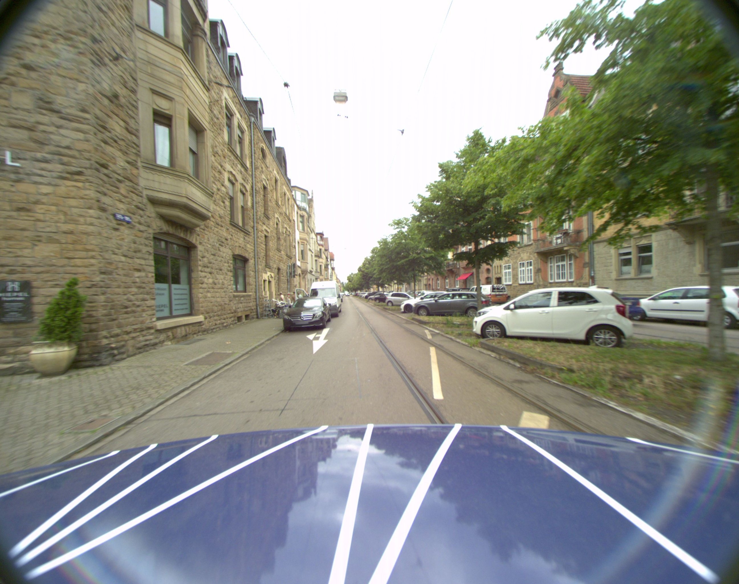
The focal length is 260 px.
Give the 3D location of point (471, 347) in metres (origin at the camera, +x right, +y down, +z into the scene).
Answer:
(2.73, 1.42, 7.05)

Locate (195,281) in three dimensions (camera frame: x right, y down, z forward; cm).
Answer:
(-634, -48, 938)

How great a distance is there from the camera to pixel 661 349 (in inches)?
246

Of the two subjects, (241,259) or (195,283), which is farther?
(241,259)

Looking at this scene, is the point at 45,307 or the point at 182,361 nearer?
the point at 45,307

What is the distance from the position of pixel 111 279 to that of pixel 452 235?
10.3m

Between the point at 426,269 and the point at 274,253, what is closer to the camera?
the point at 274,253

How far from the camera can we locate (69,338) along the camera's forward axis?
5.06 m

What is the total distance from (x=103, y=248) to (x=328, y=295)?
44.0 feet

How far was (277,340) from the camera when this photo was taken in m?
10.1

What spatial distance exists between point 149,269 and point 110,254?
3.78 ft

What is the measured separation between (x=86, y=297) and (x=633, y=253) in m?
23.4

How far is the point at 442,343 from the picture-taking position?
26.7 feet

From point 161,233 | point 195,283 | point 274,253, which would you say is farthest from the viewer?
point 274,253

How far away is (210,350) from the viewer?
788cm

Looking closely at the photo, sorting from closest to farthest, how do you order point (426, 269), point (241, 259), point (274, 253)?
point (241, 259), point (274, 253), point (426, 269)

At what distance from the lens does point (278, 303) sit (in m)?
16.9

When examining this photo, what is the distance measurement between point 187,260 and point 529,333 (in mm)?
11241

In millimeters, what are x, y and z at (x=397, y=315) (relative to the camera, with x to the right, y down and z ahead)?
(1804, 1392, 17485)

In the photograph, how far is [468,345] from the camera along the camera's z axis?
7415 millimetres

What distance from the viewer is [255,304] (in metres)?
15.4

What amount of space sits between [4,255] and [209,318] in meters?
5.47

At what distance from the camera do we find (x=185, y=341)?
8550mm
